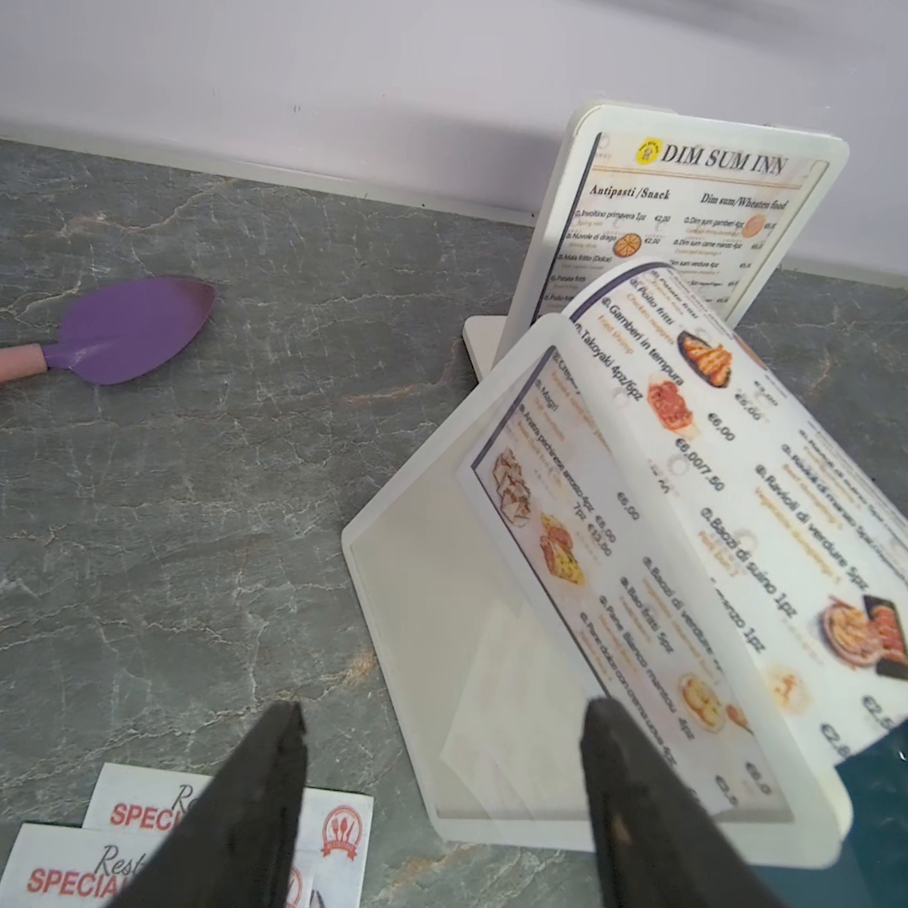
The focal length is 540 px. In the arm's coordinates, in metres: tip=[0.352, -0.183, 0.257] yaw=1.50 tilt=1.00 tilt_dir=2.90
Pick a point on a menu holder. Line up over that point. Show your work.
Menu holder: pixel (630, 534)
Where the gripper would land: (320, 743)
Gap right in the picture ~ 0.077 m
Gap up in the picture ~ 0.055 m
Picture right, in the arm's axes = (cos(yaw), sin(yaw)) = (cos(1.50), sin(1.50)) = (0.071, 0.997)
Picture up, in the arm's axes = (-sin(yaw), cos(yaw)) = (-0.997, 0.071)
Move = gap right * picture right + gap up * picture up = 0.077 * (0.071, 0.997) + 0.055 * (-0.997, 0.071) = (-0.049, 0.081) m
New position = tip + move = (0.352, -0.183) + (-0.049, 0.081) = (0.303, -0.102) m
Length of the move = sqrt((-0.049)**2 + 0.081**2) = 0.095 m
Already lined up (within 0.02 m)? 0.095 >= 0.02, so no
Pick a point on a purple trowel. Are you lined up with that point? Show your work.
Purple trowel: pixel (132, 322)
Where the gripper would land: (320, 743)
Gap right in the picture ~ -0.153 m
Gap up in the picture ~ 0.239 m
Picture right, in the arm's axes = (cos(yaw), sin(yaw)) = (cos(1.50), sin(1.50)) = (0.071, 0.997)
Picture up, in the arm's axes = (-sin(yaw), cos(yaw)) = (-0.997, 0.071)
Move = gap right * picture right + gap up * picture up = -0.153 * (0.071, 0.997) + 0.239 * (-0.997, 0.071) = (-0.249, -0.136) m
New position = tip + move = (0.352, -0.183) + (-0.249, -0.136) = (0.103, -0.319) m
Length of the move = sqrt((-0.249)**2 + (-0.136)**2) = 0.284 m
Lined up (within 0.02 m)? 0.284 >= 0.02, so no
